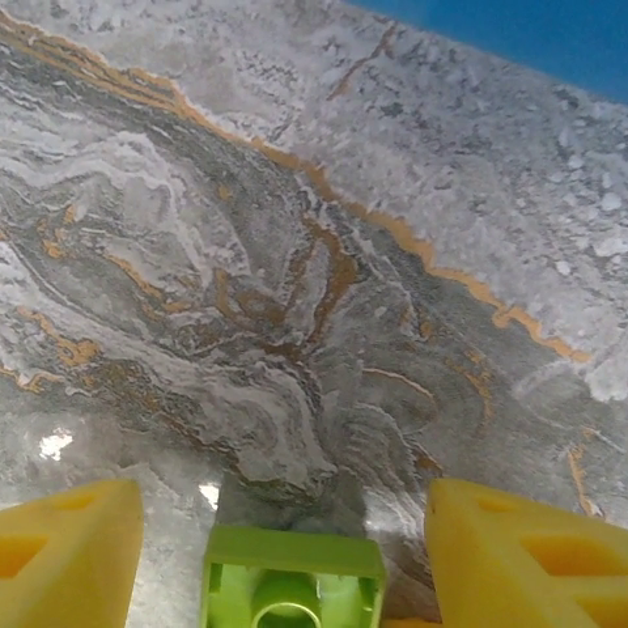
- I need the distance from the fingertips to the lime green plastic brick at x=267, y=578.
[A] 14 millimetres
[B] 48 millimetres
[C] 26 millimetres
[D] 88 millimetres
- A
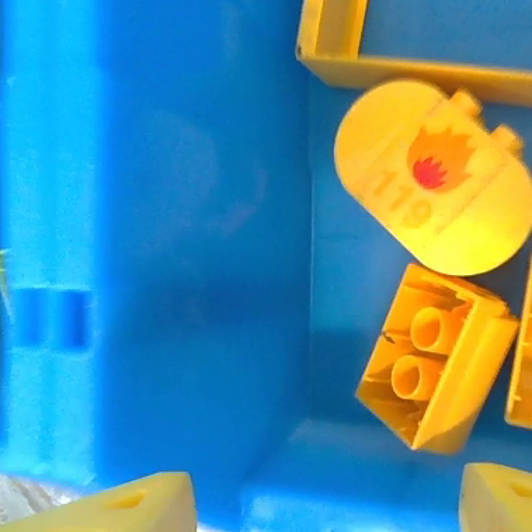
- I need the distance from the fingertips to the bright blue plastic tray at x=204, y=285.
[A] 62 millimetres
[B] 298 millimetres
[C] 177 millimetres
[D] 104 millimetres
- A
